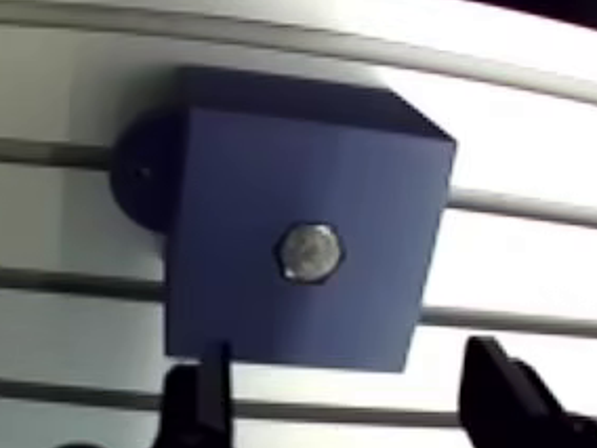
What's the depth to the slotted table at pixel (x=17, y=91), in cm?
26.7
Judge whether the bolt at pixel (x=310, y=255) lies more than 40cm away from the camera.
No
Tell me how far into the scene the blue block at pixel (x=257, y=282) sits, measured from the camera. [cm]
22.9
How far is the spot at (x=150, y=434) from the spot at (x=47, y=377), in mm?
50
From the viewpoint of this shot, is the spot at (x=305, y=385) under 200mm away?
No
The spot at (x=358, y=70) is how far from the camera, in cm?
28.3
